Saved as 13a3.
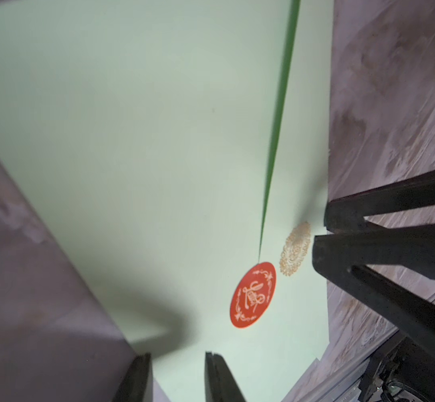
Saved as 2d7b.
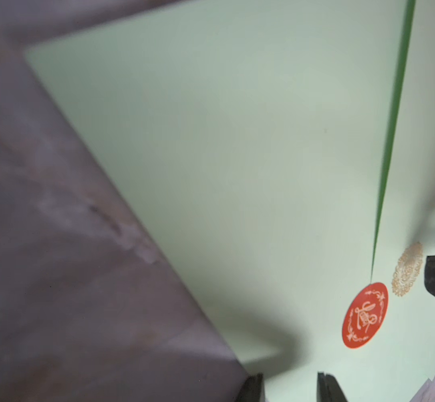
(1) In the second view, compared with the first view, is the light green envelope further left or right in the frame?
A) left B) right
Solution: B)
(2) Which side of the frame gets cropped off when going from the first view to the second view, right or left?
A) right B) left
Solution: A)
